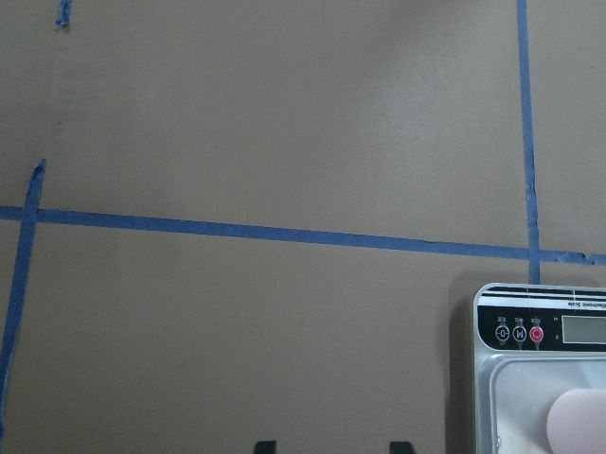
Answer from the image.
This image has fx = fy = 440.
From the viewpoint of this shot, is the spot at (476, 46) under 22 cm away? No
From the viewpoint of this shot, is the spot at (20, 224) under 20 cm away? No
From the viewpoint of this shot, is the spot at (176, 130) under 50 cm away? Yes
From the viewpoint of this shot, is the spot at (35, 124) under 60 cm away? Yes
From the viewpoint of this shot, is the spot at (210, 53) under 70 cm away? Yes
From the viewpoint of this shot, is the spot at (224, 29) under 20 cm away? No
